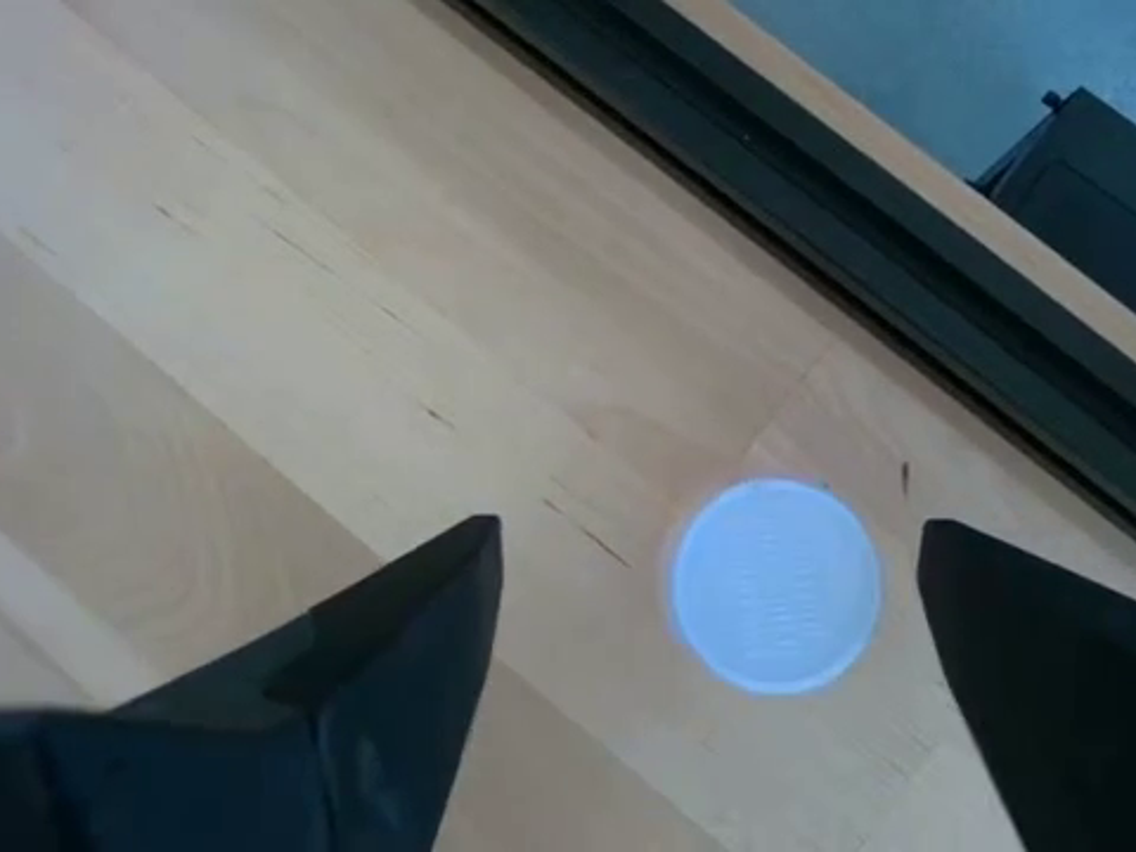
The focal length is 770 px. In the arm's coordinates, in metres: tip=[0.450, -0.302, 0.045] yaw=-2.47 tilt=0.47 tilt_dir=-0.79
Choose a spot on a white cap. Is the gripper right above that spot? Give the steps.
White cap: pixel (777, 564)
Going straight down, the gripper lands at: (717, 549)
Gap right in the picture ≈ 0.007 m
Gap up in the picture ≈ -0.001 m
Picture right, in the arm's axes = (cos(yaw), sin(yaw)) = (cos(-2.47), sin(-2.47)) = (-0.783, -0.622)
Picture up, in the arm's axes = (-sin(yaw), cos(yaw)) = (0.622, -0.783)
Move = gap right · picture right + gap up · picture up = 0.007 · (-0.783, -0.622) + (-0.001) · (0.622, -0.783) = (-0.006, -0.004) m
Target = tip + move = (0.450, -0.302) + (-0.006, -0.004) = (0.444, -0.306) m
Distance to move = √((-0.006)² + (-0.004)²) = 0.007 m
Lined up (within 0.02 m)? 0.007 < 0.02, so yes
